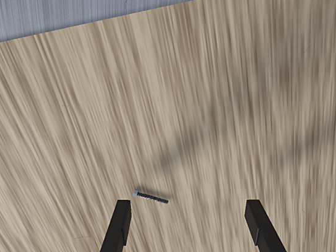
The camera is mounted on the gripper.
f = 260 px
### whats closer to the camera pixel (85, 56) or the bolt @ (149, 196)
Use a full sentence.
Between the bolt @ (149, 196) and pixel (85, 56), the nearer to the camera turns out to be pixel (85, 56).

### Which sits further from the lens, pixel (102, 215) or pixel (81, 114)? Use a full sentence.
Between pixel (81, 114) and pixel (102, 215), the object deeper in the scene is pixel (102, 215).

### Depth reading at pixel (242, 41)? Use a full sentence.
Pixel (242, 41) lies at roughly 14.5 cm from the camera.

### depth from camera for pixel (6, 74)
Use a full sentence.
The camera is separated from pixel (6, 74) by 14.8 cm.

